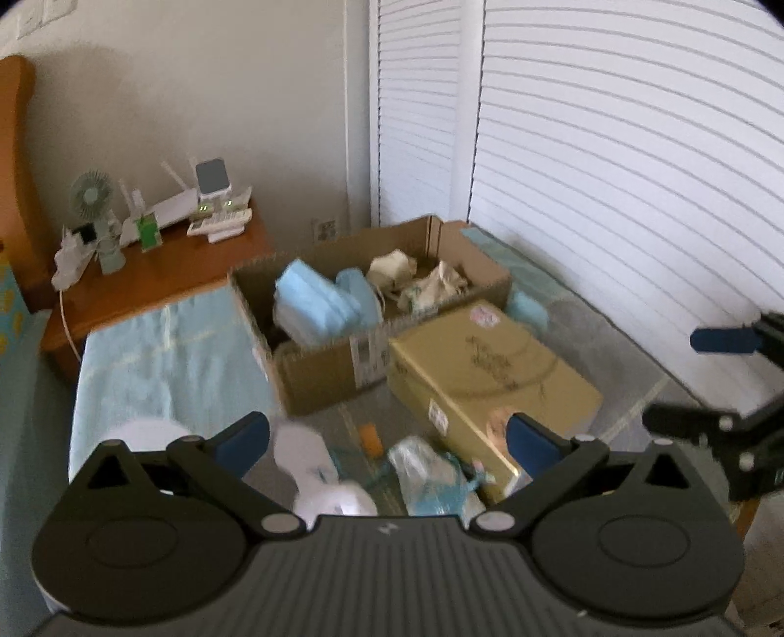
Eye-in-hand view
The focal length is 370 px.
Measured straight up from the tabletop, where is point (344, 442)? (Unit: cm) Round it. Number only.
0
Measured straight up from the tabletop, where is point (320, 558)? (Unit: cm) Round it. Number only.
18
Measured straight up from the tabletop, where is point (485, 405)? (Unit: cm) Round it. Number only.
6
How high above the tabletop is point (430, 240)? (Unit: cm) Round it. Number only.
3
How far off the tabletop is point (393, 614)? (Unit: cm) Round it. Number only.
19
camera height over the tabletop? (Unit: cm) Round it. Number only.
24
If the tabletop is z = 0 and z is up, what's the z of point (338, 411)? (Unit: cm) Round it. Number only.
0
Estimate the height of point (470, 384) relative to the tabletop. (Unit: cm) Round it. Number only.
6
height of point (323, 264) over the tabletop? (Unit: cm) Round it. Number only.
4
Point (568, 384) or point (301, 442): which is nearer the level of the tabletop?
point (301, 442)
